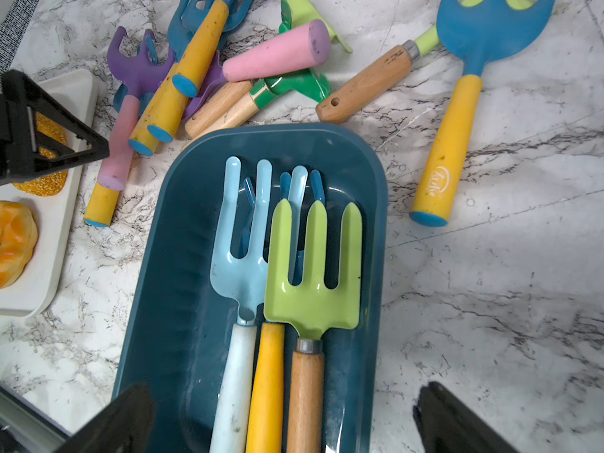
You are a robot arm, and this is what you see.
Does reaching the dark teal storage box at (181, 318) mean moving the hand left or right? Compared with the jaws, the dark teal storage box at (181, 318) is off to the left.
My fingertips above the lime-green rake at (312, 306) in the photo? No.
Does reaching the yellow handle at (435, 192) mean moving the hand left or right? Compared with the jaws, the yellow handle at (435, 192) is off to the right.
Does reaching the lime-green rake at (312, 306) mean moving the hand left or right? Compared with the jaws, the lime-green rake at (312, 306) is off to the right.
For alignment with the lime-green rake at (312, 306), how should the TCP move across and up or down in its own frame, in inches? The in-plane displacement from the gripper axis to the lime-green rake at (312, 306) amounts to 0.8 inches right and 1.8 inches down.
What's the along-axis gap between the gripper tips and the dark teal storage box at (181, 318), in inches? The forward offset of the dark teal storage box at (181, 318) from the gripper's fingertips along the approach axis is 4.8 inches.
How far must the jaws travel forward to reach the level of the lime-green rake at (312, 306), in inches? The remaining forward travel before the fingers are even with the lime-green rake at (312, 306) is 4.1 inches.
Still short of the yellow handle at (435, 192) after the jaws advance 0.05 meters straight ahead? Yes
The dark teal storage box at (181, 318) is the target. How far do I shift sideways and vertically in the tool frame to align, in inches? In the gripper frame, pointing the fingers straight at the dark teal storage box at (181, 318) calls for a shift of 3.4 inches left and 2.8 inches down.
